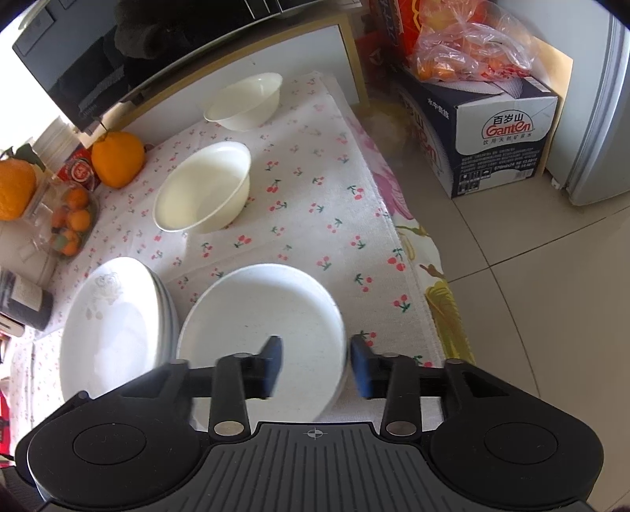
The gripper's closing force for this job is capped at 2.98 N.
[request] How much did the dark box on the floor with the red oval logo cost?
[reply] The photo can't show what that box cost, so I can't tell.
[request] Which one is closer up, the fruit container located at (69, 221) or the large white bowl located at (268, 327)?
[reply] large white bowl
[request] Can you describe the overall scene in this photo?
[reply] A black two-fingered gripper reaches over a table covered with a cherry-patterned cloth, where white dishes and bowls are set out. Oranges and a clear container of small orange fruit sit on the left side. A printed cardboard box with a plastic bag on top stands on the tiled floor at the upper right.
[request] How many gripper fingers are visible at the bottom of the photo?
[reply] Two fingers
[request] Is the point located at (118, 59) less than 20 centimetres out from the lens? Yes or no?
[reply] No
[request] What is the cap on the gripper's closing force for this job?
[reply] 2.98 N
